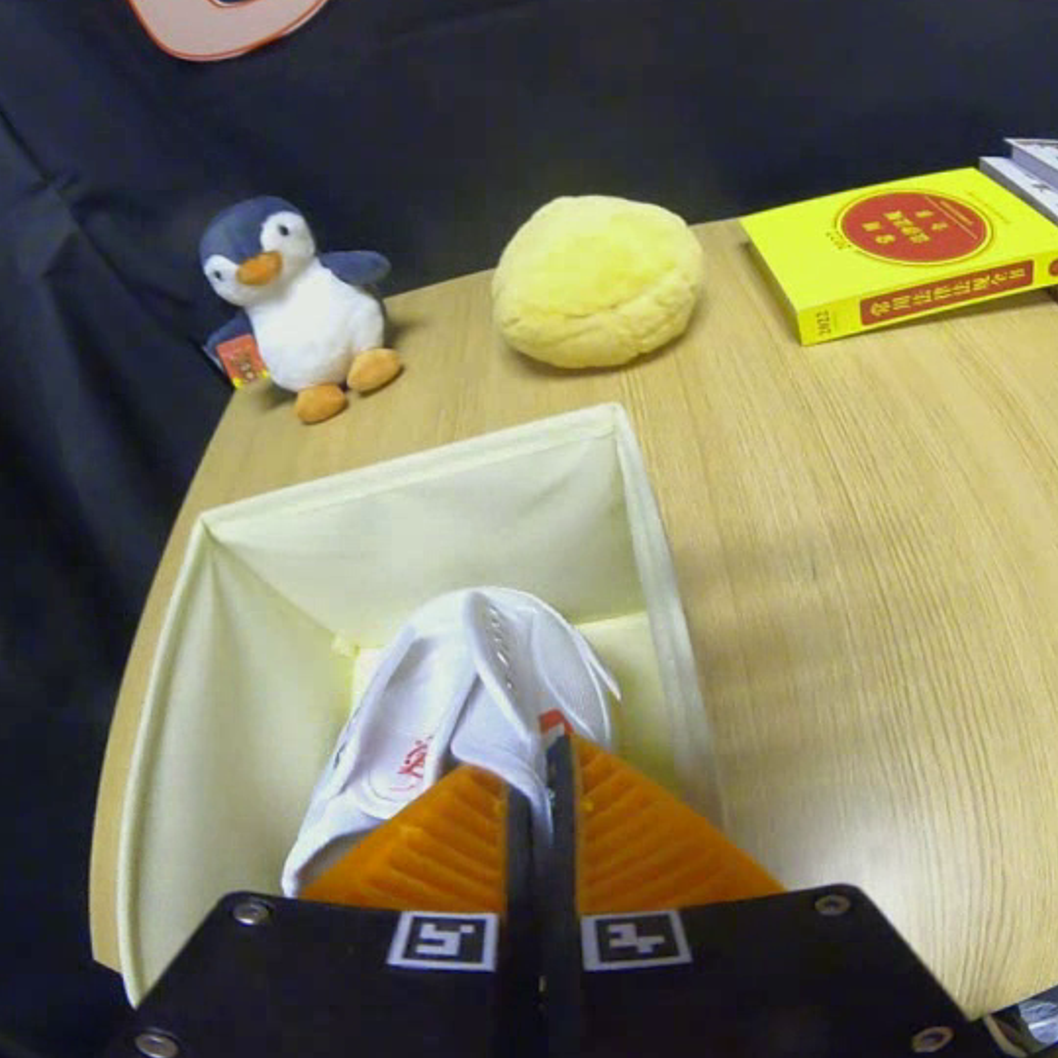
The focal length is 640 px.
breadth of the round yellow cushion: 15.2 cm
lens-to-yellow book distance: 41.4 cm
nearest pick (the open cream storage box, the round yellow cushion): the open cream storage box
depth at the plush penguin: 50.5 cm
